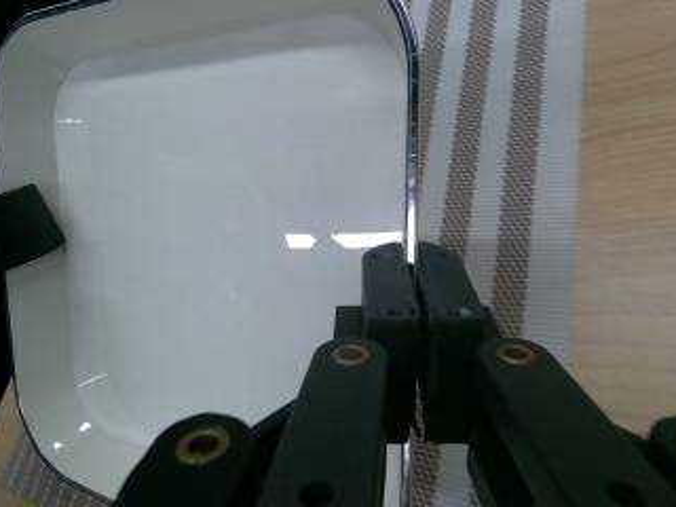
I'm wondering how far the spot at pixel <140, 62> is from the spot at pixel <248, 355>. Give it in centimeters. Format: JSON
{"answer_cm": 10}
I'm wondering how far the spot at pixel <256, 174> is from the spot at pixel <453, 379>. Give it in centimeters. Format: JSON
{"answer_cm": 9}
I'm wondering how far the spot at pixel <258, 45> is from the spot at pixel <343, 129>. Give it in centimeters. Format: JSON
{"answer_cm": 4}
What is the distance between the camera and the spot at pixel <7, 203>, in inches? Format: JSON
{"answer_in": 6}
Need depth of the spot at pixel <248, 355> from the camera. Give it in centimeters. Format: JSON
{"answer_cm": 15}
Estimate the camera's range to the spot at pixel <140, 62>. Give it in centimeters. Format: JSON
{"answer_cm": 15}
